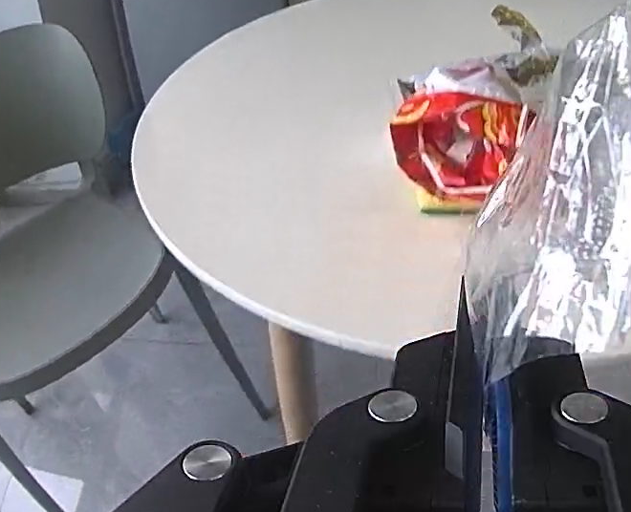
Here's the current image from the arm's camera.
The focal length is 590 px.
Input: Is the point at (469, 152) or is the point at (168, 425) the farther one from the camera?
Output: the point at (168, 425)
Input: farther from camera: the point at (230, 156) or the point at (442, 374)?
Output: the point at (230, 156)
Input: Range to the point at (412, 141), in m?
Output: ~0.336 metres
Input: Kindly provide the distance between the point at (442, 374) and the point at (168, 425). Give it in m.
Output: ~1.188 metres
